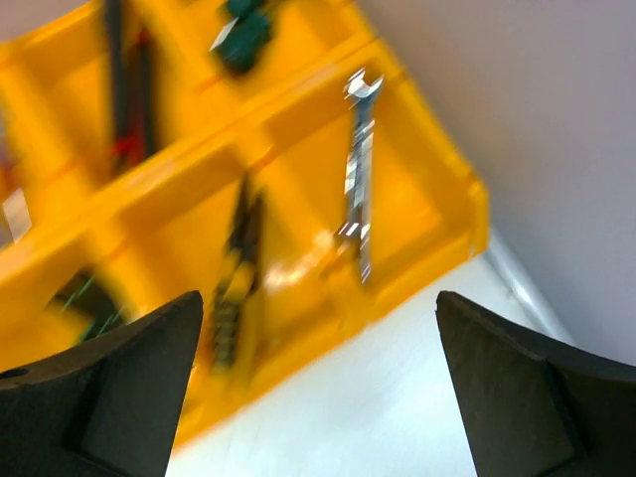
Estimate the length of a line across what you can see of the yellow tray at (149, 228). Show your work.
Actual span ≈ 37.4 cm
Opposite edges: (33, 222), (487, 222)
Span in pixels = 487 - 33 = 454 px
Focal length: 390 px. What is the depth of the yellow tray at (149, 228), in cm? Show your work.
Distance from the camera = focal length · actual span / span in pixels = 390 · 37.4 / 454 = 32.1 cm
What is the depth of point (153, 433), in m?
0.106
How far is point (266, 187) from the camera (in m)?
0.273
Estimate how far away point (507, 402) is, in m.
0.094
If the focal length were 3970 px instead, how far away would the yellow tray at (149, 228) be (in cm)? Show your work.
Distance from the camera = focal length · actual span / span in pixels = 3970 · 37.4 / 454 = 327.0 cm
